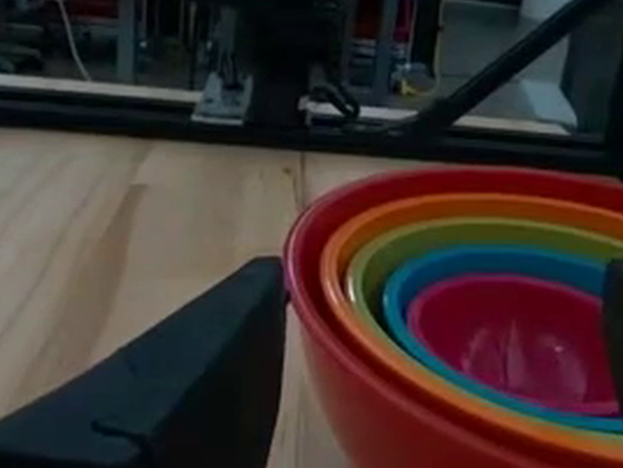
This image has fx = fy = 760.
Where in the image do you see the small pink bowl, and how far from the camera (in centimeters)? (x=517, y=334), 36.8 centimeters
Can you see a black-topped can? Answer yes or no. no
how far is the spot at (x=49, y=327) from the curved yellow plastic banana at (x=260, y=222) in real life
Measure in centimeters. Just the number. no curved yellow plastic banana in this image
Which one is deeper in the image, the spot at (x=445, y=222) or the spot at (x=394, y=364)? spot at (x=445, y=222)
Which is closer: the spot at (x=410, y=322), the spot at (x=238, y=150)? spot at (x=410, y=322)
